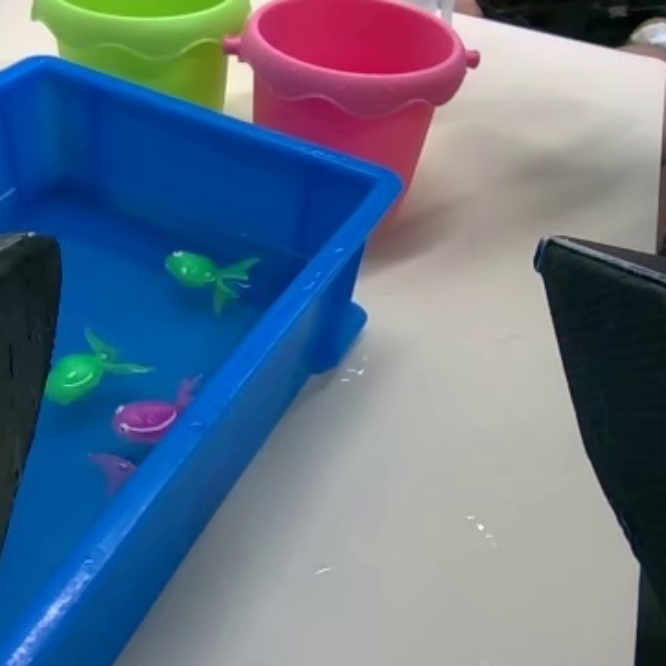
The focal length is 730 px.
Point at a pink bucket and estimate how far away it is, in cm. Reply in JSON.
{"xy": [365, 54], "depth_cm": 40.4}
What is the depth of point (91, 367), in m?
0.287
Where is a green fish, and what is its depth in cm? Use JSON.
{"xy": [74, 376], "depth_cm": 28.2}
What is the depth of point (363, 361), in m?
0.321
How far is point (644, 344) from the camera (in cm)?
7.4
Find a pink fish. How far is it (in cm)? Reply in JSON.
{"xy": [140, 422], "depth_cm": 27.1}
